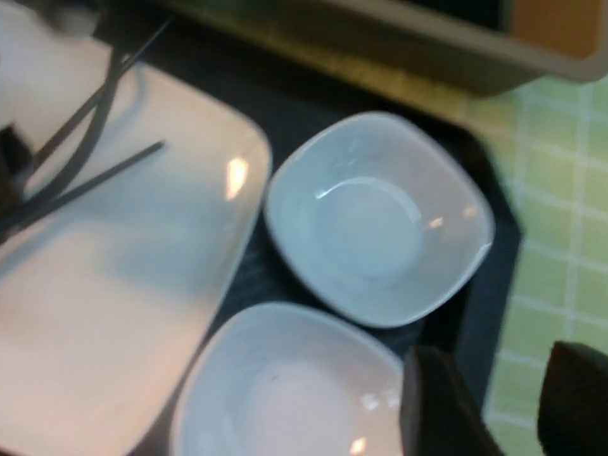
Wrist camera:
Q1. Has the surface at [127, 266] got more than 0.2 meters of space between it and the camera? (Y/N)
A1. Y.

Q2. State how much farther from the camera the surface at [562, 292] is than the surface at [31, 368]. (Unit: m) Reply in plain English.
A2. Around 0.077 meters, I think.

Q3. Find the distance between the surface at [80, 176] and the camera. (Unit: m) Reply in plain English.
A3. 0.347 meters from the camera.

Q4. Estimate depth: the surface at [189, 43]. (Unit: m) Reply in plain English.
A4. The depth is 0.391 meters.

Q5. Distance, the surface at [162, 299] to the surface at [80, 176] (m)? Reply in plain English.
A5. That's roughly 0.091 meters.

Q6. Give me the range from the camera to the surface at [4, 87]. (Unit: m) Reply in plain English.
A6. About 0.353 meters.

Q7. Range to the surface at [162, 299] (m)? Reply in plain English.
A7. Approximately 0.334 meters.

